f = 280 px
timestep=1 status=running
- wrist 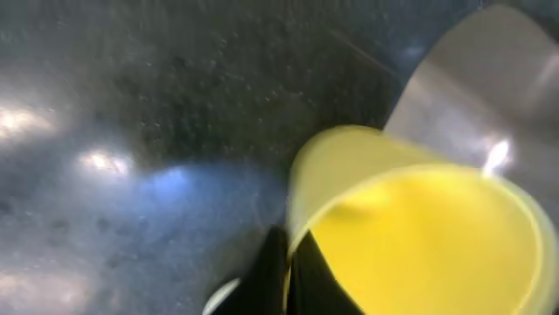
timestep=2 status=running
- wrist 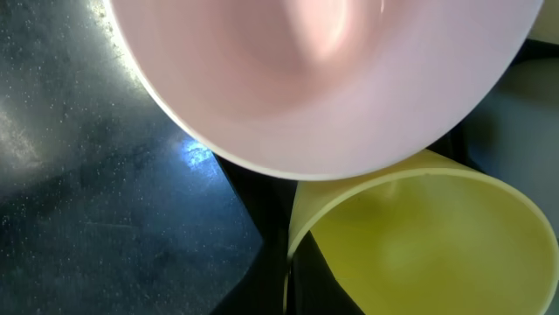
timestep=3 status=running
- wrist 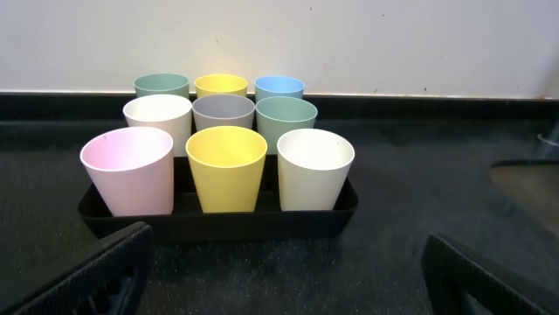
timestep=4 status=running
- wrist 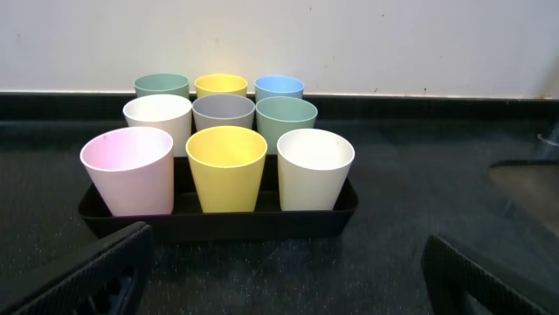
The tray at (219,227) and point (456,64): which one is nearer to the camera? the tray at (219,227)
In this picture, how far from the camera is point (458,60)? 50.8 centimeters
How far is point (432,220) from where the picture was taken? 32.4 centimeters
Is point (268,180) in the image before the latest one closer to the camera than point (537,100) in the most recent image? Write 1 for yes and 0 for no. 1
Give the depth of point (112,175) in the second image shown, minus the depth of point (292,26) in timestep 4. -28.0 centimeters
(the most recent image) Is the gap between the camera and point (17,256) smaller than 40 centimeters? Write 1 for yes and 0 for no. 1
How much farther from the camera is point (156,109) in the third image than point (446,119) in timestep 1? 16.0 centimeters
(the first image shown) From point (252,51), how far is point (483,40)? 14.7 centimeters
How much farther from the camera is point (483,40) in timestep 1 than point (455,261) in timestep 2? 6.5 centimeters
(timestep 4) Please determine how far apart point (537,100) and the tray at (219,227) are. 68.3 centimeters
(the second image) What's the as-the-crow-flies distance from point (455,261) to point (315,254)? 6.4 centimeters
